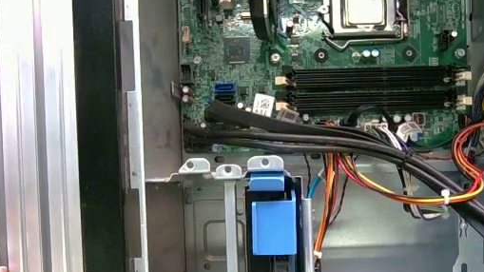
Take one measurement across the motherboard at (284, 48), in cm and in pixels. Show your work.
Physical size ≈ 24.5 cm
Opposite edges: (180, 48), (466, 48)
Size in pixels = 466 - 180 = 286 px
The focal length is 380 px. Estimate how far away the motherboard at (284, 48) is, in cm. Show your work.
Distance = focal length · physical size / size in pixels = 380 · 24.5 / 286 = 32.6 cm
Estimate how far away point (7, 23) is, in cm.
33.5
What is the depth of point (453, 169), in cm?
32.4
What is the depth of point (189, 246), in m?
0.34
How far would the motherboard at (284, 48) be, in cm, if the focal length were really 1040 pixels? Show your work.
Distance = focal length · physical size / size in pixels = 1040 · 24.5 / 286 = 89.1 cm
